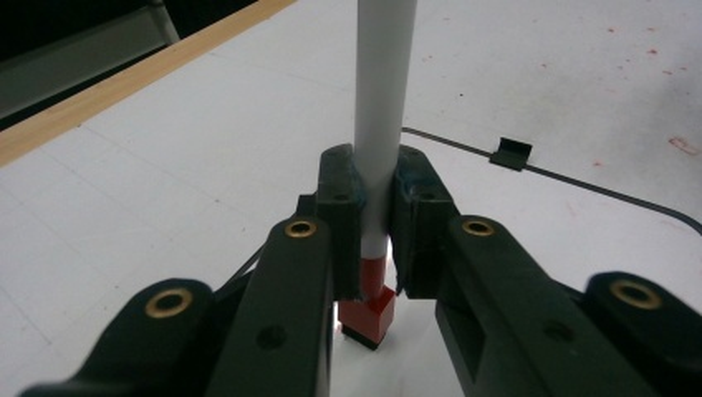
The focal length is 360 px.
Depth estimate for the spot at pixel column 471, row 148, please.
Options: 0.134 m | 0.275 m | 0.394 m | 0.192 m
0.192 m
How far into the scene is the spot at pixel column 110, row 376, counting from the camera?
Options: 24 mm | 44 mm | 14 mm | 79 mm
44 mm
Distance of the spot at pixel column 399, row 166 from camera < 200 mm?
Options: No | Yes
Yes
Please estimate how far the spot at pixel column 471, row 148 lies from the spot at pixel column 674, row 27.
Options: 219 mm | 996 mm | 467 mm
219 mm
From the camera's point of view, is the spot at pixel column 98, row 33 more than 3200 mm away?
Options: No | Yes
No
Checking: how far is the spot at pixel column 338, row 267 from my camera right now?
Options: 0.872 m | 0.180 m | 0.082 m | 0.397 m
0.082 m
